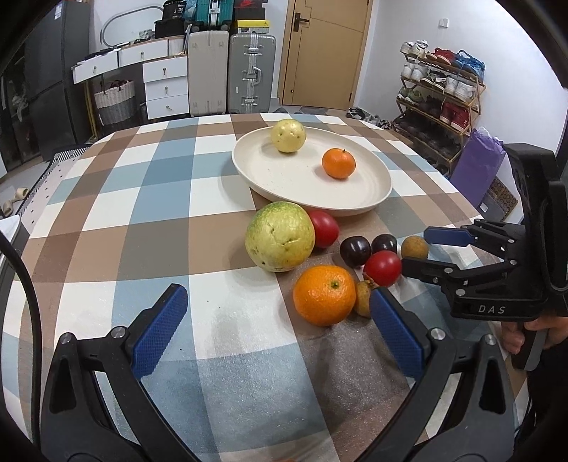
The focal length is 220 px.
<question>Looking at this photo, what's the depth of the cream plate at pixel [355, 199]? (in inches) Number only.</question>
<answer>10.3</answer>
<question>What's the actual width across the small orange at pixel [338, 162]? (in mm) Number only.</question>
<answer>47</answer>
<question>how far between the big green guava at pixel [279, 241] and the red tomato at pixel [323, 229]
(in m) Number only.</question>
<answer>0.057</answer>
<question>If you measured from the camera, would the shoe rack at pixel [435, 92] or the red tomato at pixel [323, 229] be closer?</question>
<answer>red tomato</answer>
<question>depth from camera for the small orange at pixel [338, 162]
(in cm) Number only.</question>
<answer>27.9</answer>
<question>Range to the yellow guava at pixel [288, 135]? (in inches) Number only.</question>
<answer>11.6</answer>
